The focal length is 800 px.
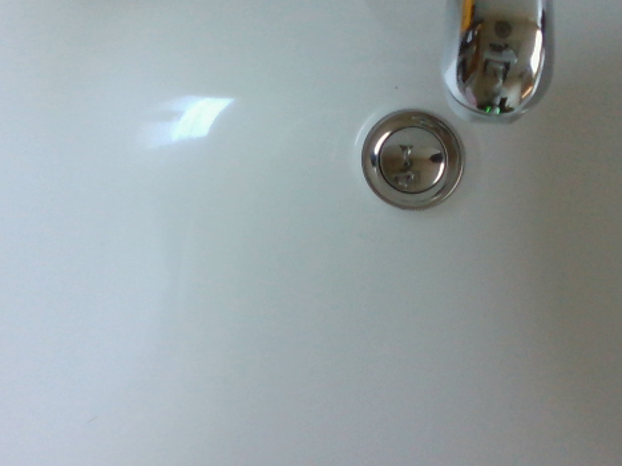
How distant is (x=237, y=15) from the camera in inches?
13.05

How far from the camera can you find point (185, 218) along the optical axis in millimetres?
354

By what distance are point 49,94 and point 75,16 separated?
0.111 ft

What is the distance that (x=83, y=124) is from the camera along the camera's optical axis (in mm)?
337

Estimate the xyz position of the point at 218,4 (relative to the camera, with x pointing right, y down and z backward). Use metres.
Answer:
(-0.038, -0.094, -0.329)

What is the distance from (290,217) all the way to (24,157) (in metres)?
0.114

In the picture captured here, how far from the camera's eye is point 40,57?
0.326 meters

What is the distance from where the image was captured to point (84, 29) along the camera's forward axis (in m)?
0.327

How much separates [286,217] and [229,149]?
0.039m

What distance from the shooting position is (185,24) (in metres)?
0.331

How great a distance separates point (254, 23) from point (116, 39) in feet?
0.188

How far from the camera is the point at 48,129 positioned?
0.333 meters

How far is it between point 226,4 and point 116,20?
46mm

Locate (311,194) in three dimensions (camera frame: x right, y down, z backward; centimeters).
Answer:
(0.0, -1.7, -35.5)

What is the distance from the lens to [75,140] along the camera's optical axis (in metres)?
0.337

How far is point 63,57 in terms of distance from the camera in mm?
328

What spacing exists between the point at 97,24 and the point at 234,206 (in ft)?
0.311

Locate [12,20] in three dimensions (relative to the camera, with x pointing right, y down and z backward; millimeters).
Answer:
(-117, -84, -314)
